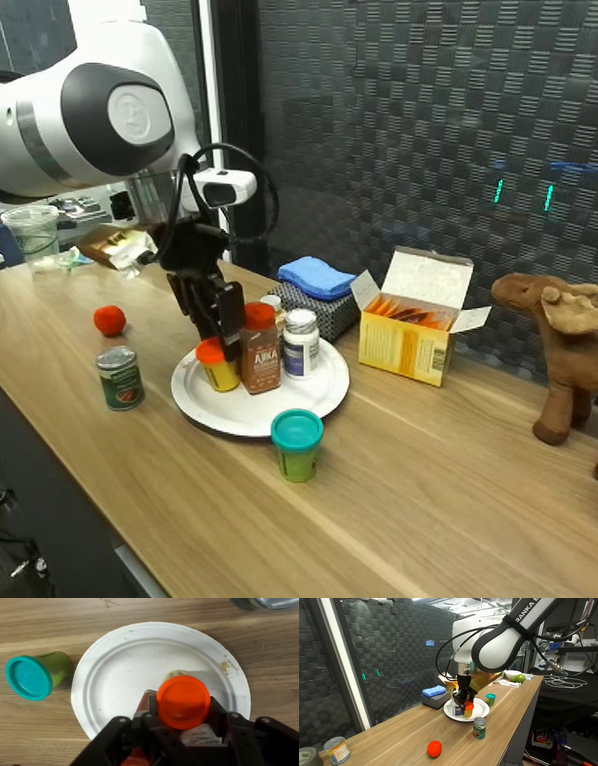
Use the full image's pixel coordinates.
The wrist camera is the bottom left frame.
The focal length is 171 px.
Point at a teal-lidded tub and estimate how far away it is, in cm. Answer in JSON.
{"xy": [30, 677], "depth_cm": 18.6}
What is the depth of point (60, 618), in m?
0.205
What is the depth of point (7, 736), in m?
0.313
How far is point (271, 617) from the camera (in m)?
0.167
